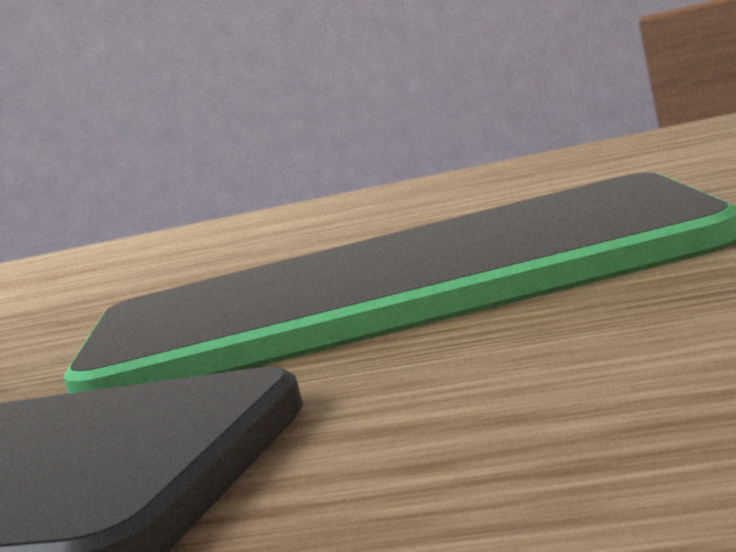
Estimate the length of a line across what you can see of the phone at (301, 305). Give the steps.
Physical span ≈ 15.0 cm
Edge pixels: (71, 363), (723, 200)
Apparent span = √((723 − 71)² + (363 − 200)²) = 672 px
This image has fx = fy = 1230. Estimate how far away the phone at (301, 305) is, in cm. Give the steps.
Depth = focal length × physical span / apparent span = 1230 × 15.0 / 672 = 27.5 cm
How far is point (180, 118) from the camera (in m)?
3.772
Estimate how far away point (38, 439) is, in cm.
22.2
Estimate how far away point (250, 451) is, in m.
0.204
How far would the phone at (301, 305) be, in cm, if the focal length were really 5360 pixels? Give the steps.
Depth = focal length × physical span / apparent span = 5360 × 15.0 / 672 = 119.6 cm
